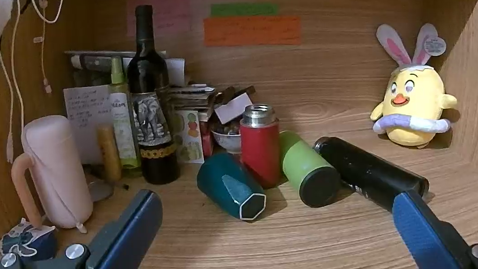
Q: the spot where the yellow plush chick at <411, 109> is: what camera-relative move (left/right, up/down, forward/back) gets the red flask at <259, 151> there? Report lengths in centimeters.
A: Right by 29.8 centimeters, up by 6.5 centimeters, forward by 10.1 centimeters
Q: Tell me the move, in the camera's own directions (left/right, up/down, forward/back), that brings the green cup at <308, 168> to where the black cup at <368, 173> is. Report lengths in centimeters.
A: Right by 8.7 centimeters, down by 0.9 centimeters, back by 0.2 centimeters
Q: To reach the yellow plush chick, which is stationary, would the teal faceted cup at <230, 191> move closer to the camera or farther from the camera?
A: Farther
